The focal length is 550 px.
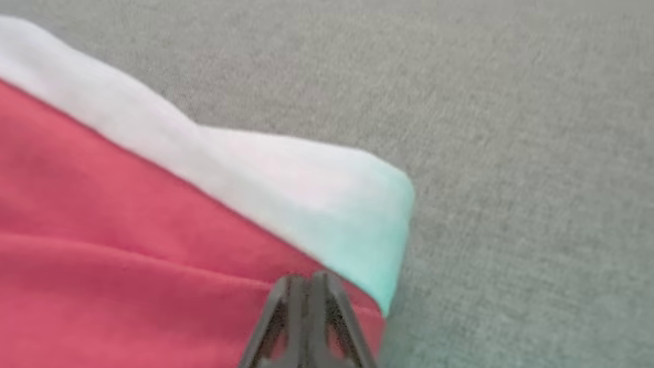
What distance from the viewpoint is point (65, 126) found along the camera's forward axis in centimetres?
11.7

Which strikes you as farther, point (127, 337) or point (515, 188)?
point (515, 188)

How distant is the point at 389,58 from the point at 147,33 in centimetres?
9.9

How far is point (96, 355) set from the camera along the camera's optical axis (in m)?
0.090

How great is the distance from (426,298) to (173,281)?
60 mm

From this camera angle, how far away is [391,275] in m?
0.111

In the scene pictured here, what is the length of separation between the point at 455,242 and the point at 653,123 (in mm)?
84

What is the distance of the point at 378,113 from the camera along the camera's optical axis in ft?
0.592

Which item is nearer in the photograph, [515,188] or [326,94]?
[515,188]

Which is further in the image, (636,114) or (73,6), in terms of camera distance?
(73,6)

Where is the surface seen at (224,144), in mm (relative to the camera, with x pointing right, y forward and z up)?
(-22, 117, 8)

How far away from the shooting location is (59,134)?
115 millimetres

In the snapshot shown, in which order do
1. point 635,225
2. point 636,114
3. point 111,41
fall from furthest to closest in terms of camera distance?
point 111,41, point 636,114, point 635,225

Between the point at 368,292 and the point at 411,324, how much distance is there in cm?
2.3

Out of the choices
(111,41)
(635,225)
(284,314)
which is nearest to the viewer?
(284,314)

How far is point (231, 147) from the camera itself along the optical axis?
11.7 cm

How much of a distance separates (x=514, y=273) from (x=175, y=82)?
0.133 m

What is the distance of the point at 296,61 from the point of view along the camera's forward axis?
20.7 cm

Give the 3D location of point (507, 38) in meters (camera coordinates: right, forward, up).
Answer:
(0.069, 0.221, 0.056)

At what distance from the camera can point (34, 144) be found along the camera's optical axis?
0.372 ft

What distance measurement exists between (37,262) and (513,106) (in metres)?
0.147

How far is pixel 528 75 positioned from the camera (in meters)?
0.197

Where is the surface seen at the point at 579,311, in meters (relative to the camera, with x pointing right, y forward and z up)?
(0.057, 0.123, -0.029)
